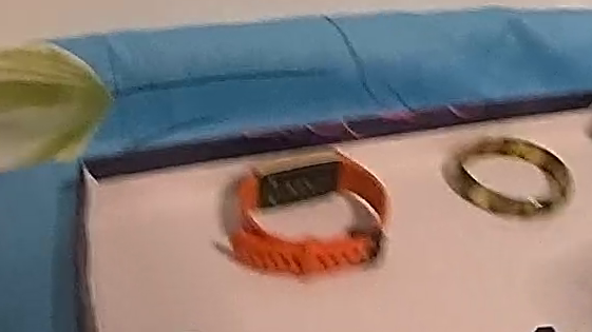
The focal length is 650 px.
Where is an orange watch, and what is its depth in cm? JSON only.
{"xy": [292, 181], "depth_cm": 29.7}
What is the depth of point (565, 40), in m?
0.441
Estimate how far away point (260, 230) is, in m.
0.265
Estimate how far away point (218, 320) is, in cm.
24.2
